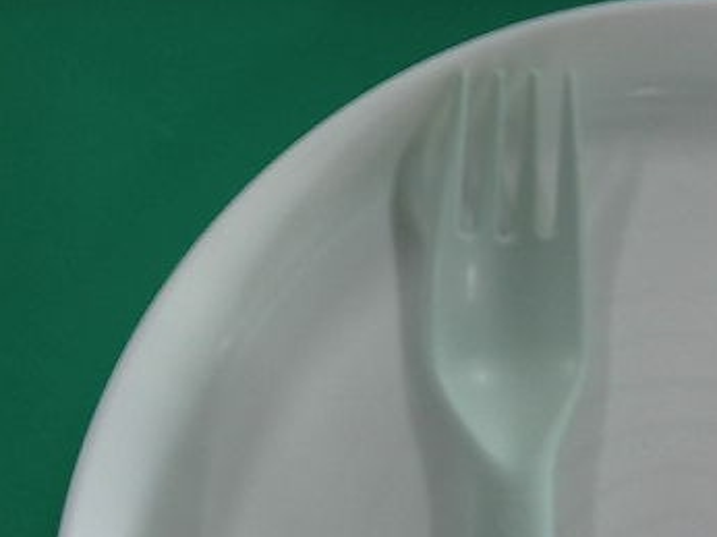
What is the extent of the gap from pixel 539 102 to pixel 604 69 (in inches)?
0.40

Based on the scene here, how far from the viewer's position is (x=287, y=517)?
150mm

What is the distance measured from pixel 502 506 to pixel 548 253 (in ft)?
0.127

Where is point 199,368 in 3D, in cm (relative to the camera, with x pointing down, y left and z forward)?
(1.5, 2.3, 14.4)

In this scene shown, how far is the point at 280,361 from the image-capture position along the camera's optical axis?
0.148 meters

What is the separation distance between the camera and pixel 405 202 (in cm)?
14.4

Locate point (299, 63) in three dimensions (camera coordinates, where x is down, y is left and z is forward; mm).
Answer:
(-33, 9, 155)

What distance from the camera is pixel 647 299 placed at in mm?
146

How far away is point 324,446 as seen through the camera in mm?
149

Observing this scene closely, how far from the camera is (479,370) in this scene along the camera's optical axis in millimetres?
144

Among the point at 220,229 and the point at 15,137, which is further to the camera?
the point at 15,137

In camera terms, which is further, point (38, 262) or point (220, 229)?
point (38, 262)

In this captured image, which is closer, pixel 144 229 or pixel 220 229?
pixel 220 229

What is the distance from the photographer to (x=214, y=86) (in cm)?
15.6

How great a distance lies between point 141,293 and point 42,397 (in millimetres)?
23

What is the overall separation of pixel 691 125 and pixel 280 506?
86 millimetres

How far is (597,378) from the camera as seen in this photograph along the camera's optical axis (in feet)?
0.480

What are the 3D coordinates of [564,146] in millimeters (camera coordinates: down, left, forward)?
(-18, -31, 142)

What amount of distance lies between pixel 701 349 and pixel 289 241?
6.6 cm

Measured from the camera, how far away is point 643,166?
145 millimetres

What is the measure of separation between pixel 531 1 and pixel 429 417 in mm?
68
